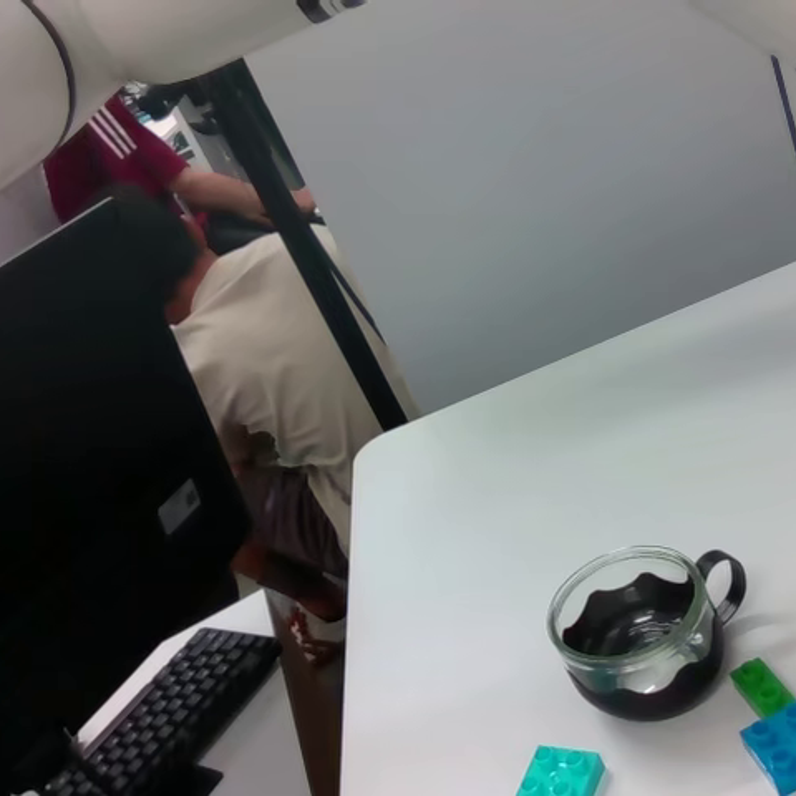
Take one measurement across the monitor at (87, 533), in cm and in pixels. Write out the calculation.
Real size ≈ 41.1 cm
Opposite edges: (87, 211), (87, 718)
Size in pixels = 718 - 211 = 507 px
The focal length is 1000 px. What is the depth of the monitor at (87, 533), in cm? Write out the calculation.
Distance from the camera = focal length * real size / size in pixels = 1000 * 41.1 / 507 = 81.1 cm
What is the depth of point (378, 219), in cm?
85.9
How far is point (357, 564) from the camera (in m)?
0.661
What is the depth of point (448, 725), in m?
0.503
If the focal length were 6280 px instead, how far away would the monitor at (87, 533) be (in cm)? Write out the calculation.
Distance from the camera = focal length * real size / size in pixels = 6280 * 41.1 / 507 = 509.1 cm
